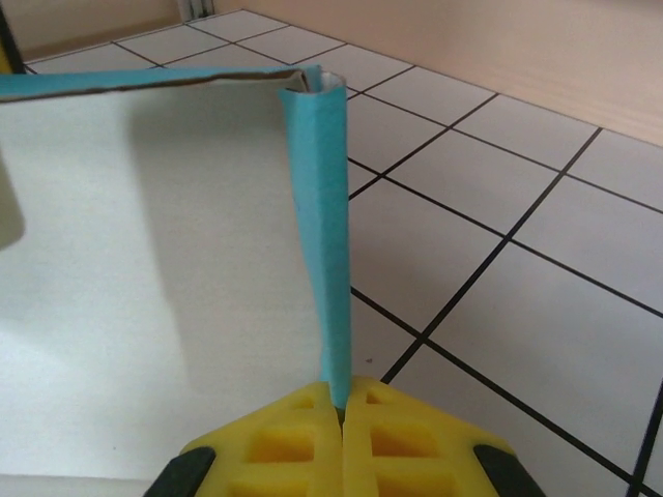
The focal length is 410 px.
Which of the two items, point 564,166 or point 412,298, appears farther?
point 564,166

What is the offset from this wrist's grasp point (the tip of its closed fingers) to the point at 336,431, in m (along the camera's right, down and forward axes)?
(-0.001, -0.005, -0.025)

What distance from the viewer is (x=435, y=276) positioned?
0.23 metres

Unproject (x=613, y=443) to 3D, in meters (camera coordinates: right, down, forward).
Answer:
(0.119, 0.080, 0.171)

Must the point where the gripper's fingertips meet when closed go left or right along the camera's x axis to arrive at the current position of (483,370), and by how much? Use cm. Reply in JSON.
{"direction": "right", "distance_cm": 7.0}

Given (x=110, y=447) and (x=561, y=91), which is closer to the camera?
(x=110, y=447)

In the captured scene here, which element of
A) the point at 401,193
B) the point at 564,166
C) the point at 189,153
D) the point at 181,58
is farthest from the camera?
the point at 181,58

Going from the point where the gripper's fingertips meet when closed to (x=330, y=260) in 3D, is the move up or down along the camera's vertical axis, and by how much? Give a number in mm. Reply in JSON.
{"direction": "up", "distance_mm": 33}

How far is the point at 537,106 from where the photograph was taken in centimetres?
39.2

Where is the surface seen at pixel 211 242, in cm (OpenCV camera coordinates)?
(-2.8, -0.2, 9.6)

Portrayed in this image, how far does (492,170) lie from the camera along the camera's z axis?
1.028 ft

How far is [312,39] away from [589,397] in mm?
484

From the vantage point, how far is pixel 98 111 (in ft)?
0.28

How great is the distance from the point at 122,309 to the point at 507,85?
41.1cm

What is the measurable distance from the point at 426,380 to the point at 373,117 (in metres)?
0.26

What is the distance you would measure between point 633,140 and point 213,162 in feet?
1.30

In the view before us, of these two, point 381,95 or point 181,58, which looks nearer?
point 381,95

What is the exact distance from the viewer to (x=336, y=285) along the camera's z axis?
2.90 inches

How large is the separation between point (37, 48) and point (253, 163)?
1.929ft

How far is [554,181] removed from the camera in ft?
1.00

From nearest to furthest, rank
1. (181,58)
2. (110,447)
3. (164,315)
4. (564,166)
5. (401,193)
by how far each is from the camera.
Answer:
(164,315)
(110,447)
(401,193)
(564,166)
(181,58)

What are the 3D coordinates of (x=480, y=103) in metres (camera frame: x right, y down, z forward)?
(0.144, -0.145, 0.394)

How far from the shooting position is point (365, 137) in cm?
34.3

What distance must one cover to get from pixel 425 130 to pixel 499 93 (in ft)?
0.39

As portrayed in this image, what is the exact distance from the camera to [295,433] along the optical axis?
2.77 inches

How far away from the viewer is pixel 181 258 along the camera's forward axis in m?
0.10

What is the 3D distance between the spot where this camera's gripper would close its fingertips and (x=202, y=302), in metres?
0.04
